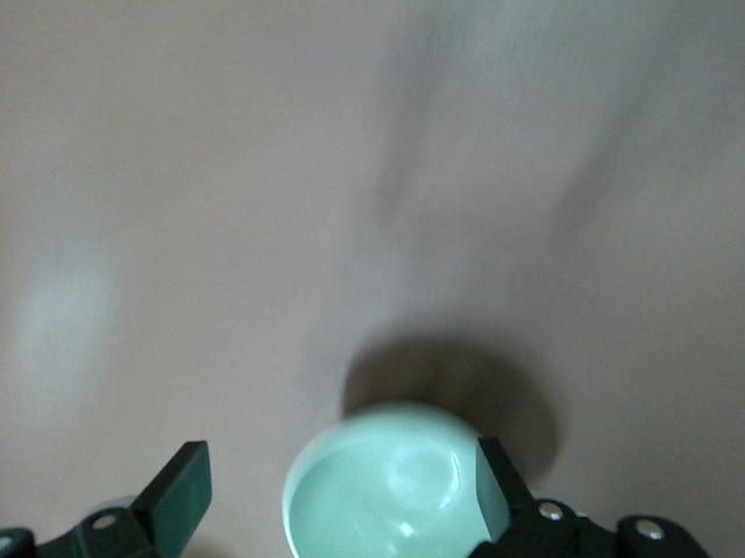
L/R offset to the green bowl seen at column 381, row 487 (meters; use signs: + is left): -0.015
the green bowl seen at column 381, row 487 camera distance (meters): 0.268
